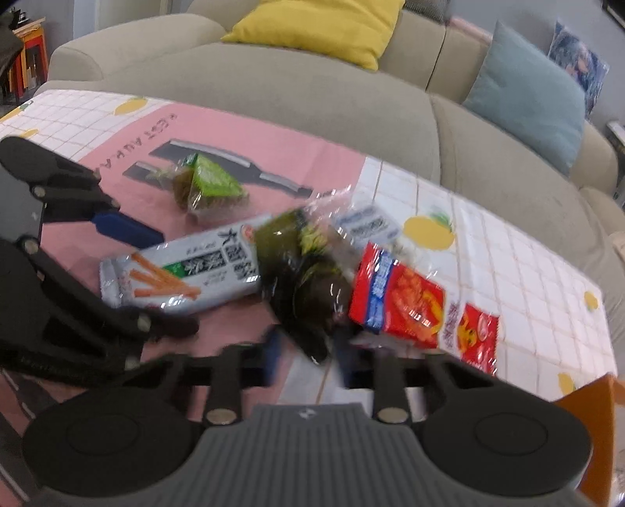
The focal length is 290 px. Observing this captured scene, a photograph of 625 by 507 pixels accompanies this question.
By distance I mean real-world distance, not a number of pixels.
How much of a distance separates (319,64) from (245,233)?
57.2 cm

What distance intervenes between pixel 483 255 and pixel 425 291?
0.142 m

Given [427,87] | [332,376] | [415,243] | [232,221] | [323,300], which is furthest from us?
[427,87]

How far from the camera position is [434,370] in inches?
2.98

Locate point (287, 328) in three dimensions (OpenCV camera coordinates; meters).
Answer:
(-0.010, 0.032, 0.139)

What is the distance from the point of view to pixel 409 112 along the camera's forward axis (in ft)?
1.667

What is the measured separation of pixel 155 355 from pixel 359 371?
121mm

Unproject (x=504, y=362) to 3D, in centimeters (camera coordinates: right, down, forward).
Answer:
(16.3, 8.3, 19.5)

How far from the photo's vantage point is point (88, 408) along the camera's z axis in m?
0.048

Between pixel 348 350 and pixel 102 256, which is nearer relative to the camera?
pixel 348 350

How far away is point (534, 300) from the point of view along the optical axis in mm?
255

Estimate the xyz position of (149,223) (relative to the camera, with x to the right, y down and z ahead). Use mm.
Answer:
(-126, -31, 205)

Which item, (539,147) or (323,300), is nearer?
(323,300)

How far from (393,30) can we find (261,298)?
3.035ft

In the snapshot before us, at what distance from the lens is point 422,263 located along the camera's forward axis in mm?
244

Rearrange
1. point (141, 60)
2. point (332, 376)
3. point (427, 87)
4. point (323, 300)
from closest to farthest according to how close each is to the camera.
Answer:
point (323, 300) → point (332, 376) → point (141, 60) → point (427, 87)

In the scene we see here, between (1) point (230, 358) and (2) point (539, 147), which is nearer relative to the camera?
(1) point (230, 358)

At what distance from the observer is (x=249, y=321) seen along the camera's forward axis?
17.7 cm

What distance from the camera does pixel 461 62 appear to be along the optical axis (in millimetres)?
714

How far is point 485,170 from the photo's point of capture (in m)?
0.435

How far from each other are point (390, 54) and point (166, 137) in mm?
830

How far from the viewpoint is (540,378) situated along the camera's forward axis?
190 mm

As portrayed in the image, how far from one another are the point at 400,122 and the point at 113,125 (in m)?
0.457
